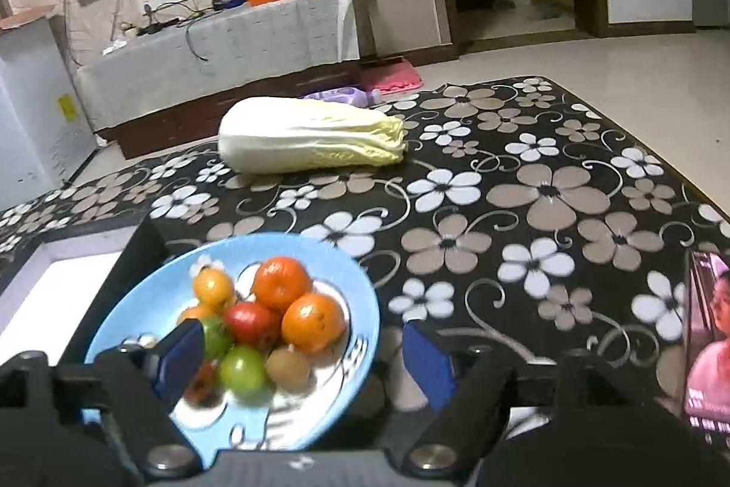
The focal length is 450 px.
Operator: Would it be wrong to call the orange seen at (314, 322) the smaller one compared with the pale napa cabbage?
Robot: No
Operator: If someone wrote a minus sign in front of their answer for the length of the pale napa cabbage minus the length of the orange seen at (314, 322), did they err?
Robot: Yes
